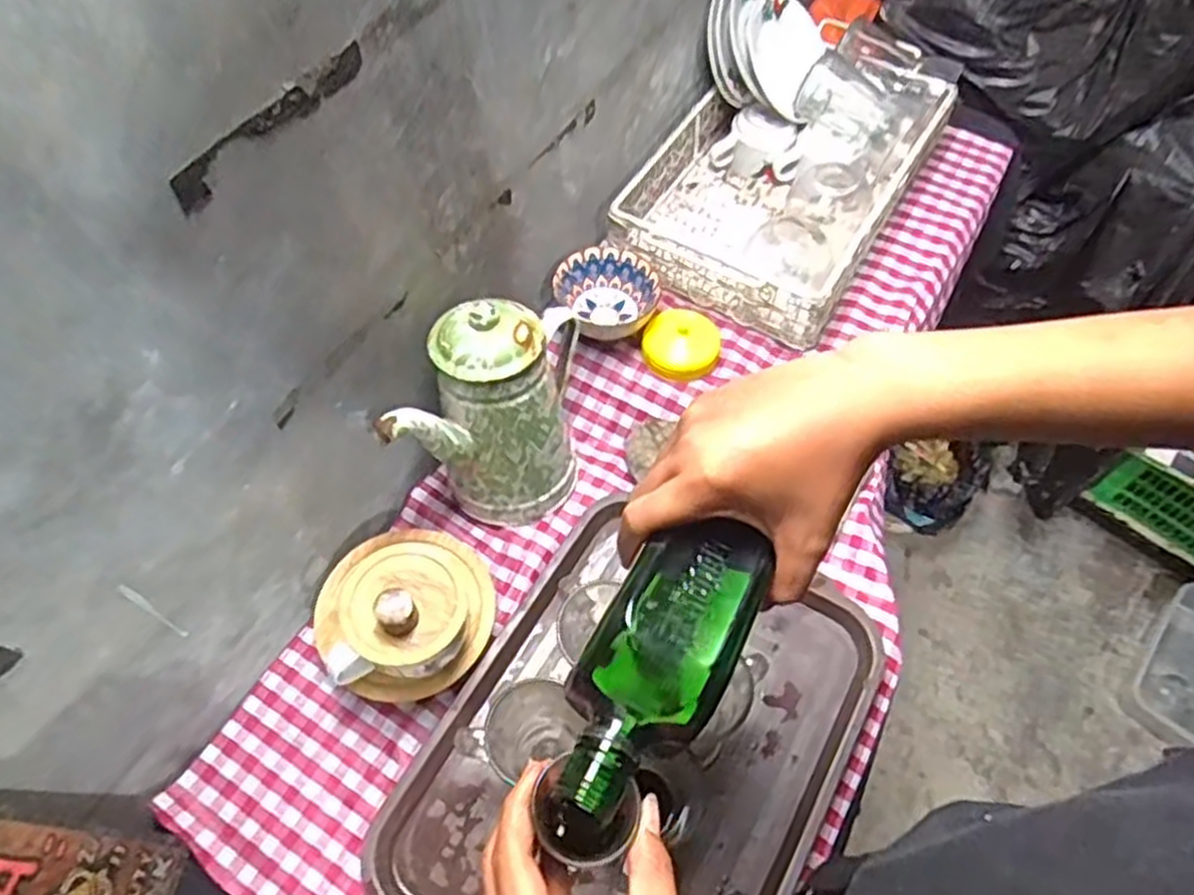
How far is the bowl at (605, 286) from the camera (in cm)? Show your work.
Opposite edges: (551, 292), (661, 292)
Actual size ≈ 11.8 cm
Apparent size = 661 - 551 = 110 px
Focal length ≈ 790 px
Distance = focal length * actual size / apparent size = 790 * 11.8 / 110 = 84.7 cm
